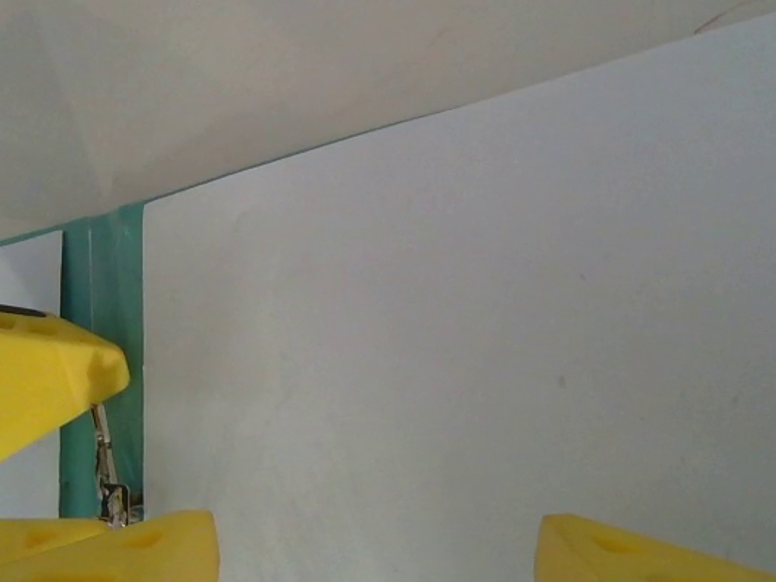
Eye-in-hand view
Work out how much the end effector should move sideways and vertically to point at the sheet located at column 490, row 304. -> 2.6 centimeters to the right and 1.8 centimeters up
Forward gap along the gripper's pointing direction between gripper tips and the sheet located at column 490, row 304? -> approx. 5.4 centimeters
